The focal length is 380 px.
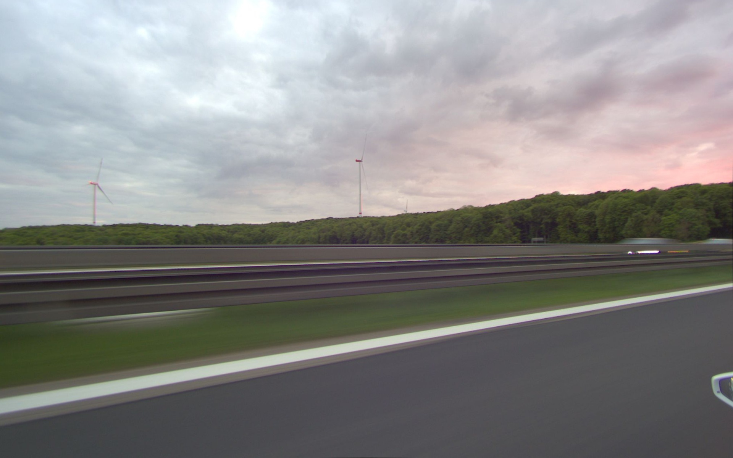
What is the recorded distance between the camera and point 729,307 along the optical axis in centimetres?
775

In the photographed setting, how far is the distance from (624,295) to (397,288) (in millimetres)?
6190

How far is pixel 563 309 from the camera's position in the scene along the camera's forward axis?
23.5 feet

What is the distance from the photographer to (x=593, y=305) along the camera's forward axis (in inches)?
301

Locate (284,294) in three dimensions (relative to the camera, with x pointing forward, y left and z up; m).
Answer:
(5.20, 1.18, -0.84)

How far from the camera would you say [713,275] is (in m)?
12.8

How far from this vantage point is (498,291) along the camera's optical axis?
322 inches

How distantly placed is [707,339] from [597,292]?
11.7ft

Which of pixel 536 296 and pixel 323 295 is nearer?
pixel 323 295

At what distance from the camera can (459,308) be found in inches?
265

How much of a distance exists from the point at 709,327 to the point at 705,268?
1099cm

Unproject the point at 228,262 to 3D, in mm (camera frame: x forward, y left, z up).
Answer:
(4970, 1870, -389)

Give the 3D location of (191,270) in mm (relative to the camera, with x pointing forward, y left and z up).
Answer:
(6740, 3189, -673)

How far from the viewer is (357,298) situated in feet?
20.6

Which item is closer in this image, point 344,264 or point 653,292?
point 344,264

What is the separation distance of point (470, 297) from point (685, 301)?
5.17m

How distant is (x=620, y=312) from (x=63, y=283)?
959 centimetres

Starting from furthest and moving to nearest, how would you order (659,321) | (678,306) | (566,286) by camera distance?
1. (566,286)
2. (678,306)
3. (659,321)

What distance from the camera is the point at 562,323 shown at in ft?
20.4

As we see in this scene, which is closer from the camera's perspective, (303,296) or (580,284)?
(303,296)

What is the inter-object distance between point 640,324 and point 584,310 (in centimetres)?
100

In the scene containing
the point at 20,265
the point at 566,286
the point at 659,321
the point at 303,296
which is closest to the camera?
the point at 20,265

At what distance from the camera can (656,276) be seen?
38.8 ft
